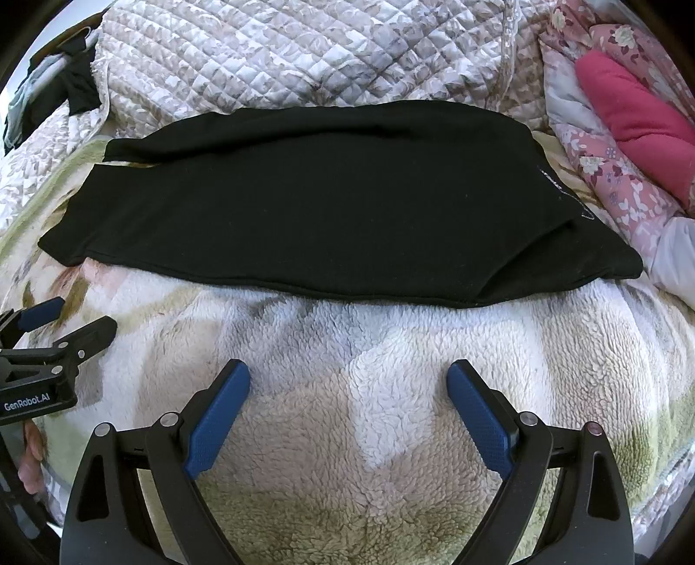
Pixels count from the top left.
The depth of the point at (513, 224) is 13.8 cm.
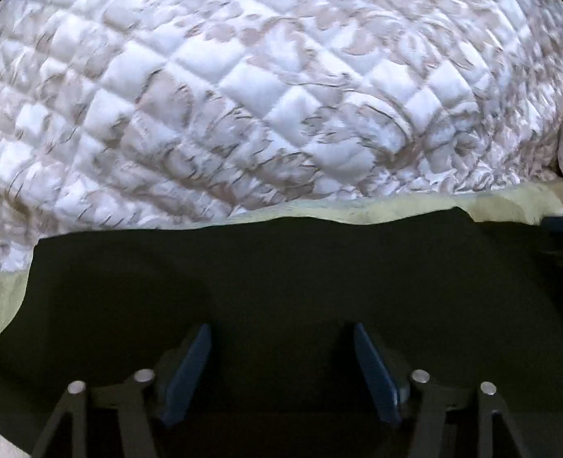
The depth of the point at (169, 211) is 16.7 cm.
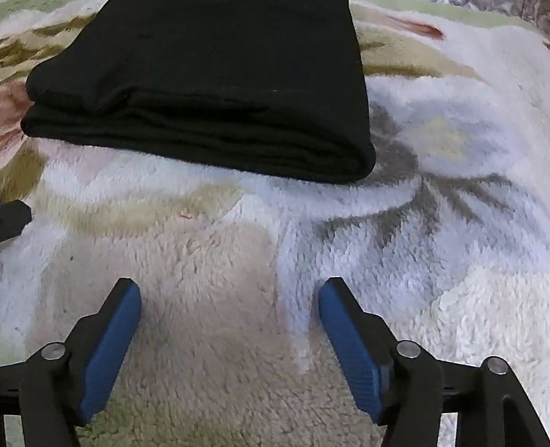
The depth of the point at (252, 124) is 14.0 cm.
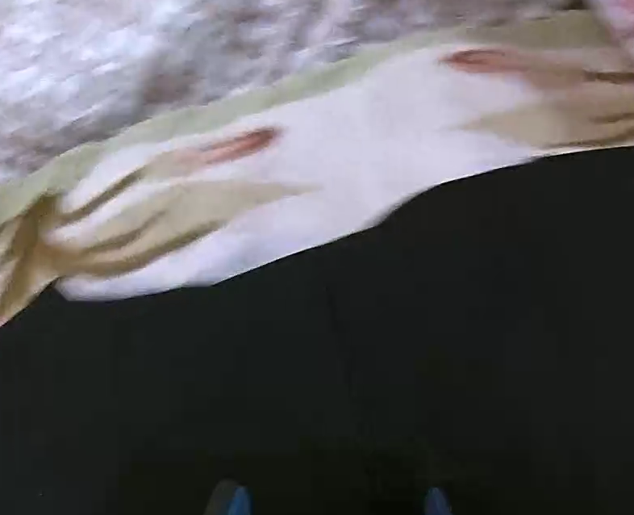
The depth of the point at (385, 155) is 27.8 cm.
